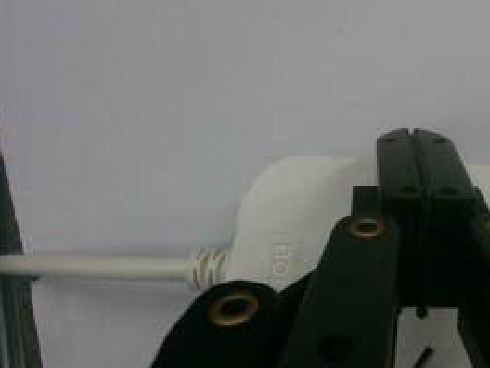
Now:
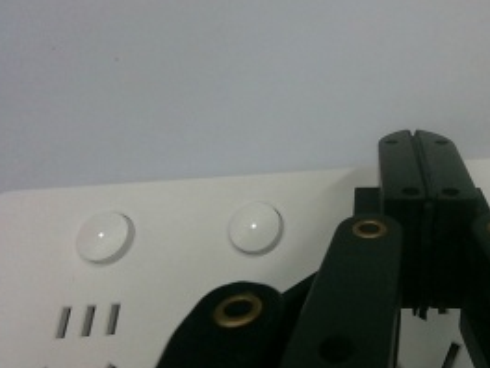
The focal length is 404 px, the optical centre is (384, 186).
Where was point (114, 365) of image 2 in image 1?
[430, 348]
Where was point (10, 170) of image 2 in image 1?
[241, 130]
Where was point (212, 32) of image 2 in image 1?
[430, 13]
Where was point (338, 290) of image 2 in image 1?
on the gripper
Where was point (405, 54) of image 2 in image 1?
out of view
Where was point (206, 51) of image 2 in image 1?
[426, 31]
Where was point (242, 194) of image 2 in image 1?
out of view
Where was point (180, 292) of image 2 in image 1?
hidden
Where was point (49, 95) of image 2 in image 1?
[272, 60]
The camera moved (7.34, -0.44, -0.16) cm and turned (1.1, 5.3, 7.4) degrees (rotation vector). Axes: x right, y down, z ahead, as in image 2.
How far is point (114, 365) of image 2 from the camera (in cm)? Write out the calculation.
Match in image 1: (430, 348)
Lens distortion: small
With the camera's turn undone = (430, 348) rotated by (-1.1, -5.3, -7.4) degrees = (414, 351)
Shift in x = 414 - 114 = 300 px
Pixels from centre = 414 - 384 = 30 px
Depth = (focal length × move right - pixels from centre × move ahead) / shift = (404 × 7.34 - 30 × (-0.16)) / 300 = (2965.36 - (-4.8)) / 300 = 2970.16 / 300 = 9.9 cm
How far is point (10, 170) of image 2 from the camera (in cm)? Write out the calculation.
Match in image 1: (241, 130)
Lens distortion: small
With the camera's turn undone = (241, 130) rotated by (-1.1, -5.3, -7.4) degrees = (192, 158)
Shift in x = 192 - 10 = 182 px
Pixels from centre = 192 - 384 = -192 px
Depth = (focal length × move right - pixels from centre × move ahead) / shift = (404 × 7.34 - (-192) × (-0.16)) / 182 = (2965.36 - 30.72) / 182 = 2934.64 / 182 = 16.1 cm
